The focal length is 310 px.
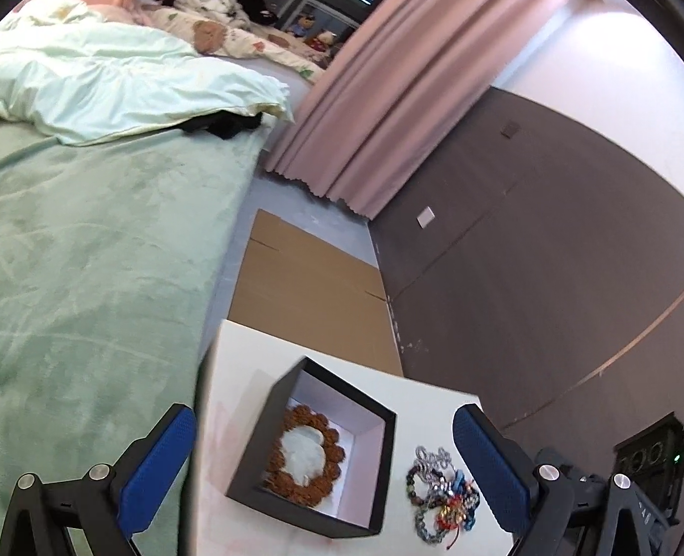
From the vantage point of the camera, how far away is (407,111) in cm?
135.2

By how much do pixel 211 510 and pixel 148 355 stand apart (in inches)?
5.25

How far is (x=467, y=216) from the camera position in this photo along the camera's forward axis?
1.188m

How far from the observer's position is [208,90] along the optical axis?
19.92 inches

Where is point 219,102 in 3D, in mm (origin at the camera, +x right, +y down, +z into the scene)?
(-238, -367, 515)

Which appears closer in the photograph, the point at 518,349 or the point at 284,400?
the point at 284,400

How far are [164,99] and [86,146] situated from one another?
19.8 centimetres

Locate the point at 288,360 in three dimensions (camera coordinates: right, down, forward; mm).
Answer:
(-53, 82, 297)

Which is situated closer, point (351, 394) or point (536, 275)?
point (351, 394)

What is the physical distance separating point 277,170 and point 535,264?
4.200 feet

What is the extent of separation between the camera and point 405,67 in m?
1.195

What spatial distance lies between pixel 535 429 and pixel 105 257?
3.054 ft

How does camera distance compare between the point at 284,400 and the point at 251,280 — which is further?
the point at 251,280

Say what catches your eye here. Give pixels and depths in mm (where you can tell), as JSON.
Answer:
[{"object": "white table", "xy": [240, 368], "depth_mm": 256}, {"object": "green blanket", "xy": [45, 279]}, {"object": "brown bead bracelet", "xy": [306, 456]}, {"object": "dark wall", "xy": [545, 269], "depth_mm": 802}, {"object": "open black box", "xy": [371, 473], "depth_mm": 216}]

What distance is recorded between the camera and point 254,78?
595 millimetres

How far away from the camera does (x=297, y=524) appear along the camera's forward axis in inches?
6.94

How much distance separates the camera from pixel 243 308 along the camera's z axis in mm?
889

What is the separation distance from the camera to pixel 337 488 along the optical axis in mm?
223
